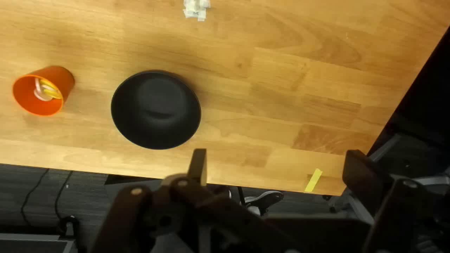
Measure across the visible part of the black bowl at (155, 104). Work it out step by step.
Physical size ≈ 17.0 cm
Edge pixels: (125, 80), (186, 141)
Apparent size = sqrt((186 - 125)^2 + (141 - 80)^2) = 86 px
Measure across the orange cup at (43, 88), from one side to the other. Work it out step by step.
Physical size ≈ 7.9 cm
Edge pixels: (36, 70), (54, 113)
Apparent size = sqrt((54 - 36)^2 + (113 - 70)^2) = 47 px
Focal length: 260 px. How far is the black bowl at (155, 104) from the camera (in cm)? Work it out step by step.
Depth = focal length * physical size / apparent size = 260 * 17.0 / 86 = 51.4 cm
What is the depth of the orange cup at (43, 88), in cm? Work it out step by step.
Depth = focal length * physical size / apparent size = 260 * 7.9 / 47 = 43.7 cm
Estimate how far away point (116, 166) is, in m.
0.636
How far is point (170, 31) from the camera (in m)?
0.487
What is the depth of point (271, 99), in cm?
58.9
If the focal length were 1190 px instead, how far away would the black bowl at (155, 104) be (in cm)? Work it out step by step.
Depth = focal length * physical size / apparent size = 1190 * 17.0 / 86 = 235.2 cm
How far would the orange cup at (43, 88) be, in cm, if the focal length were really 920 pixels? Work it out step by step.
Depth = focal length * physical size / apparent size = 920 * 7.9 / 47 = 154.6 cm
